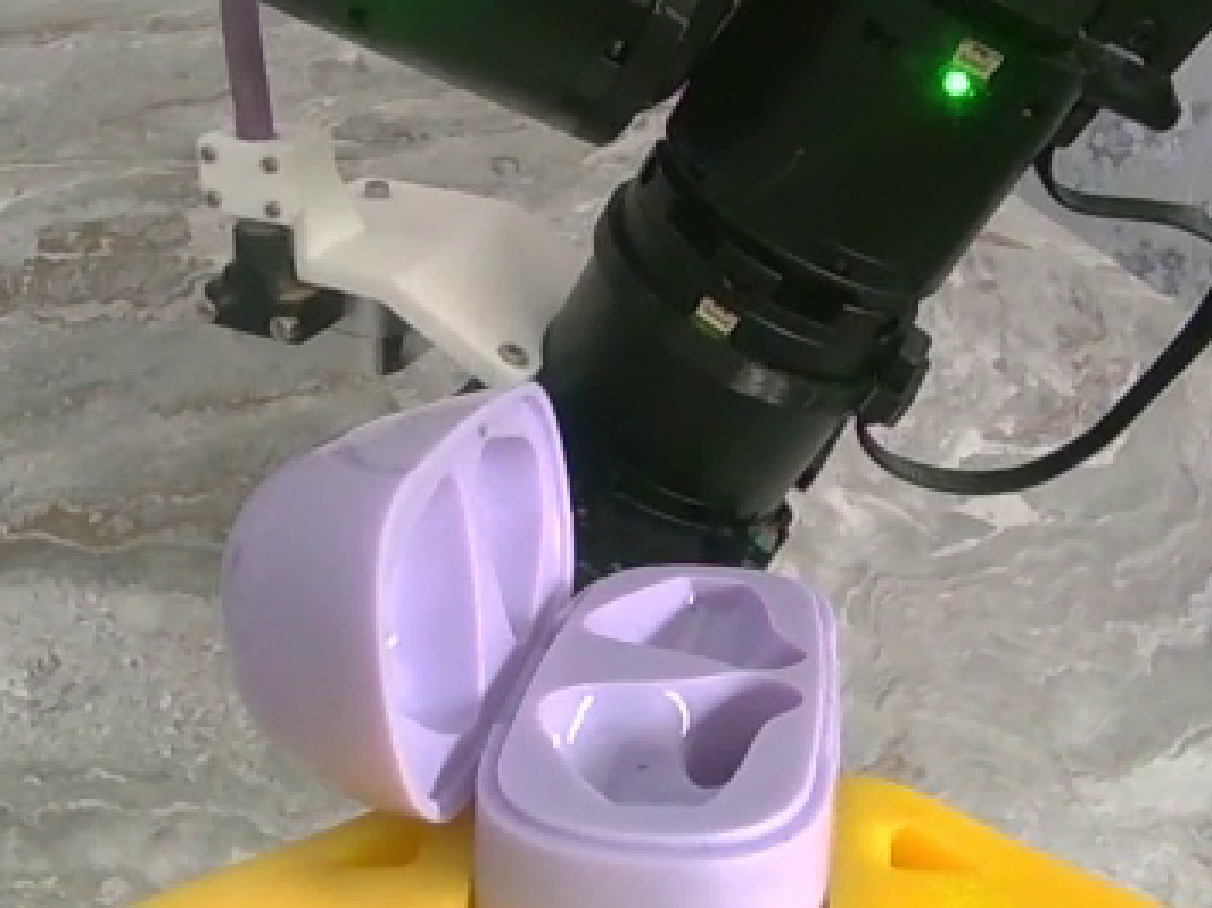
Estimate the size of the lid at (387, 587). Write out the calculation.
Physical span ≈ 2.5 cm
Edge pixels: (303, 761), (483, 393)
Apparent span = √((483 − 303)² + (761 − 393)²) = 410 px
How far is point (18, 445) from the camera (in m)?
0.367
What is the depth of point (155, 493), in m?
0.372
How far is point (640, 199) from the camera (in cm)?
23.6
